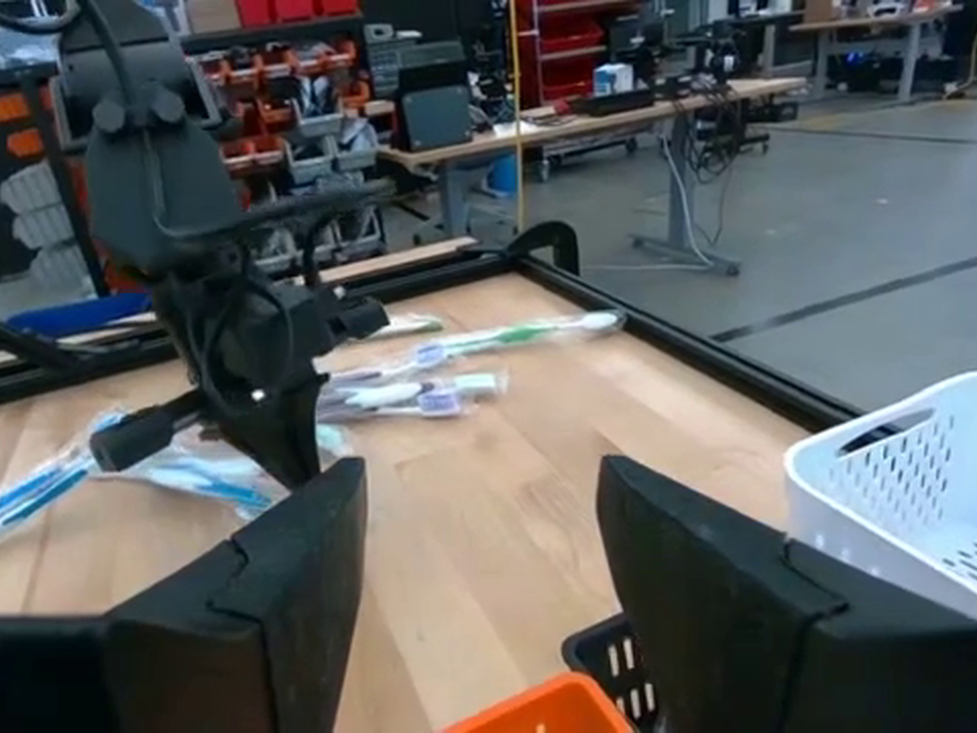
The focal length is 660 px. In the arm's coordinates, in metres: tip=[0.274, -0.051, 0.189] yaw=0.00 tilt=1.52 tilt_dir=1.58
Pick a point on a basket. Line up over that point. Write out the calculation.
Basket: at (927, 491)
Where the gripper would land: below the image
Offset right in the image ≈ 0.214 m
Offset up in the image ≈ 0.174 m
Image right, in the arm's axes = (cos(yaw), sin(yaw)) = (cos(0.00), sin(0.00)) = (1.000, 0.000)
Image up, in the arm's axes = (-sin(yaw), cos(yaw)) = (0.000, 1.000)
Move = offset right × image right + offset up × image up = 0.214 × (1.000, 0.000) + 0.174 × (0.000, 1.000) = (0.214, 0.174) m
Target = tip + move = (0.274, -0.051) + (0.214, 0.174) = (0.488, 0.123) m
Distance to move = √(0.214² + 0.174²) = 0.276 m
Lined up before the move (within 0.02 m)? 0.276 ≥ 0.02, so no
